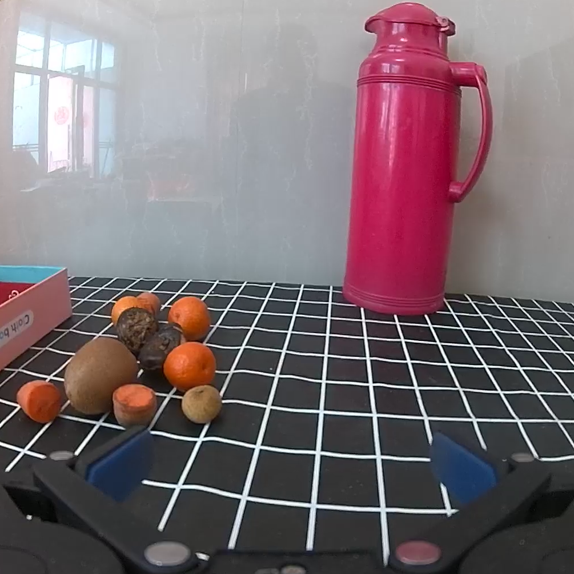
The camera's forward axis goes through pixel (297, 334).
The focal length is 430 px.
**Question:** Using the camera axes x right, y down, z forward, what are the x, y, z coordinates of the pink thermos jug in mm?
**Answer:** (127, -162, 452)

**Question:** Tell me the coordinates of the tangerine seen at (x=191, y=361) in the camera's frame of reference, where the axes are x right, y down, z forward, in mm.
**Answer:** (-77, 22, 310)

